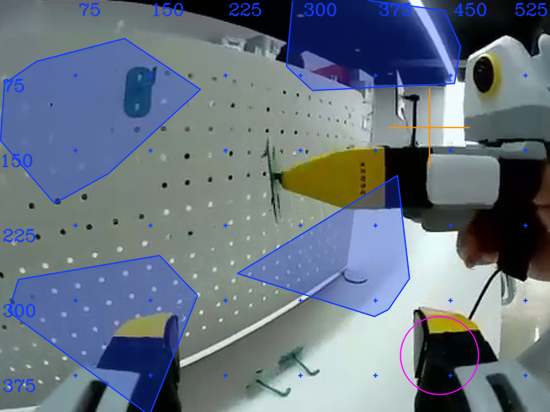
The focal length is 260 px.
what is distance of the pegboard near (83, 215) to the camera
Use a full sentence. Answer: The distance from the camera to the pegboard near (83, 215) is 17.3 cm.
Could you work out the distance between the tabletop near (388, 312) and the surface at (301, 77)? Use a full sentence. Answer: The tabletop near (388, 312) and the surface at (301, 77) sit about 40.1 cm from each other.
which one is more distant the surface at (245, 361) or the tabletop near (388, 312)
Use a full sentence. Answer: Of the surface at (245, 361) and the tabletop near (388, 312), the one with the larger depth is the tabletop near (388, 312).
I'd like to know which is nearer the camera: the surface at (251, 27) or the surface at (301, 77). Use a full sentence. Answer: Of the surface at (301, 77) and the surface at (251, 27), the one nearer the lens is the surface at (301, 77).
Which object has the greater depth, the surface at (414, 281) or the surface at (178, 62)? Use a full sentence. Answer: Between the surface at (414, 281) and the surface at (178, 62), the greater distance from the camera belongs to the surface at (414, 281).
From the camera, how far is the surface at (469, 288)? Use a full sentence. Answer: The picture puts the surface at (469, 288) at a depth of 41.7 cm.
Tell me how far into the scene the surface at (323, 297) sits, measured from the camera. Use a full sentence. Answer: The distance from the camera to the surface at (323, 297) is 44.6 cm.
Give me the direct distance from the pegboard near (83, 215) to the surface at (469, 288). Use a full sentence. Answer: From the pegboard near (83, 215) to the surface at (469, 288) it is 64.8 cm.
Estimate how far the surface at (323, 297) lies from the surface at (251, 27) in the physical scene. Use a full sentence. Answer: The surface at (251, 27) and the surface at (323, 297) are 352.9 cm apart.
